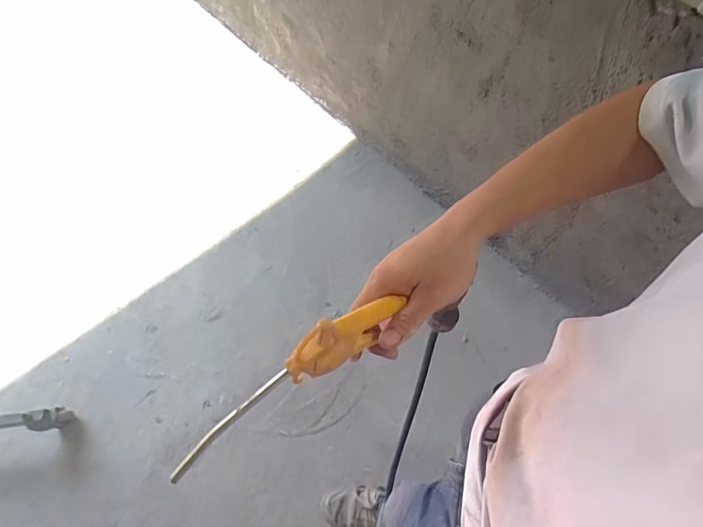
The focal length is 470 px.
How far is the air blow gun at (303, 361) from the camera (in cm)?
35.0
